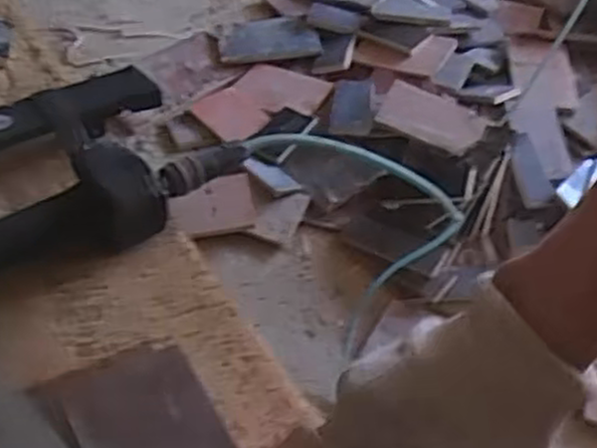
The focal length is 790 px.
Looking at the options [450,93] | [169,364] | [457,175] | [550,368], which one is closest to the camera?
[550,368]

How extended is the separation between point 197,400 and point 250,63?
139.7 cm

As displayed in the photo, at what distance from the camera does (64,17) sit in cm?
184.2

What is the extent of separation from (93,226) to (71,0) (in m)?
1.507

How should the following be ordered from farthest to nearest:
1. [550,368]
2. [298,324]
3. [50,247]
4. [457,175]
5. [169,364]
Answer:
[457,175]
[298,324]
[50,247]
[169,364]
[550,368]

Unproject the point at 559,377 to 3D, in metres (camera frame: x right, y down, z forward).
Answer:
(0.107, 0.063, 0.334)

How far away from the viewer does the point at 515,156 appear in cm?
153.4

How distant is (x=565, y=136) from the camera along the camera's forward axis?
1.737 m

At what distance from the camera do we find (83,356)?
0.497m

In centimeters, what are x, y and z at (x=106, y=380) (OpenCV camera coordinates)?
(-11.6, 9.5, 47.2)

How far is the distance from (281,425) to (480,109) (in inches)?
51.16

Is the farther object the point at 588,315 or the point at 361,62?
the point at 361,62

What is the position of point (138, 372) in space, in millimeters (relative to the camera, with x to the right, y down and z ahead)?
(-98, 92, 481)

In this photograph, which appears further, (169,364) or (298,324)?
(298,324)

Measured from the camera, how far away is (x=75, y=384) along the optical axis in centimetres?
46.5

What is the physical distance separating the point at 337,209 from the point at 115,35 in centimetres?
73.4

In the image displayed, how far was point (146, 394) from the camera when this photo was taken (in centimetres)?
47.1

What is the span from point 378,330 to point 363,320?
0.038m

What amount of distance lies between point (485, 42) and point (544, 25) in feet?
0.584

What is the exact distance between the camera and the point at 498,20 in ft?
6.365

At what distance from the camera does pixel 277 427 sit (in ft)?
1.639

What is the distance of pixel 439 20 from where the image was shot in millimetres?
1897

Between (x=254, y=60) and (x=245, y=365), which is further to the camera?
(x=254, y=60)
